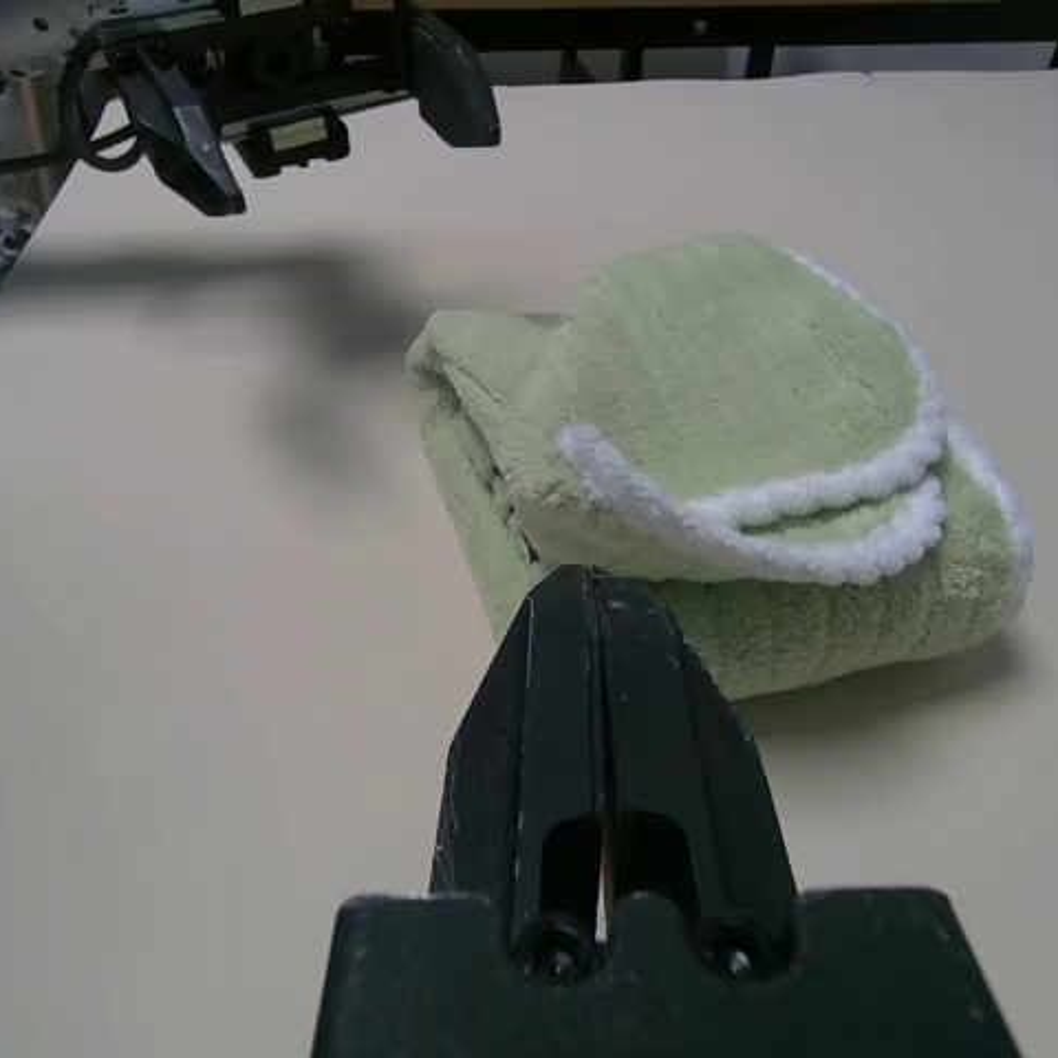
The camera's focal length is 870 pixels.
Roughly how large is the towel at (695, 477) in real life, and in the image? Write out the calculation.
True span: about 13.3 cm
Opposite edges: (459, 536), (949, 414)
Span in pixels = sqrt((949 - 459)^2 + (536 - 414)^2) = 505 px
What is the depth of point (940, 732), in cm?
20.7
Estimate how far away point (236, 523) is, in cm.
25.9
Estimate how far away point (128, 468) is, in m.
0.277
